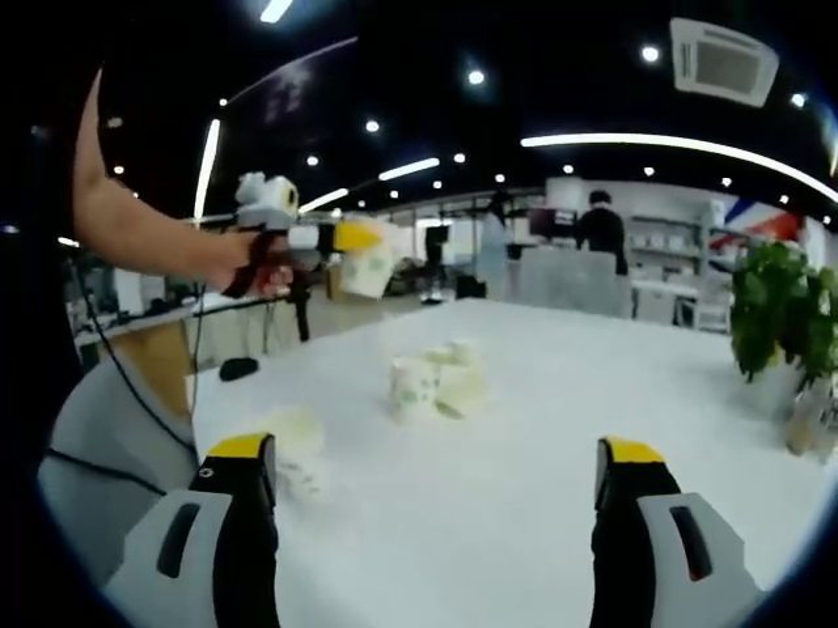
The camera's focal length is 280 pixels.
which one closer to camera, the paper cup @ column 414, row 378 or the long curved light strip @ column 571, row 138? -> The paper cup
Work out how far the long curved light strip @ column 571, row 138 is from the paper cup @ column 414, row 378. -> Approximately 149.9 inches
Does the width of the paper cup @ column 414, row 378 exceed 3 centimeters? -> Yes
